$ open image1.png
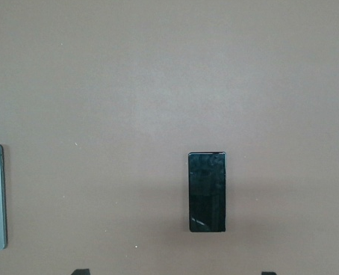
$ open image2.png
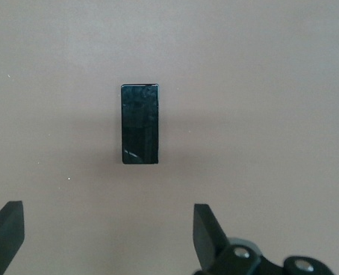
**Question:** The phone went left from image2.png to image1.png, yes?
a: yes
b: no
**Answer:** b: no

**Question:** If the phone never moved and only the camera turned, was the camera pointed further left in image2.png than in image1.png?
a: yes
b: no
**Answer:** b: no

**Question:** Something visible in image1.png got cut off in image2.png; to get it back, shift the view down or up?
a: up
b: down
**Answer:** a: up

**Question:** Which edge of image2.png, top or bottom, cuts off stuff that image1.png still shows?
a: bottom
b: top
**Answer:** b: top

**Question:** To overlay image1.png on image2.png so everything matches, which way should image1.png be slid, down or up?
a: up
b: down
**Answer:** a: up

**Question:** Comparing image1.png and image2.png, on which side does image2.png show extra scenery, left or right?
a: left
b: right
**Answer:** b: right

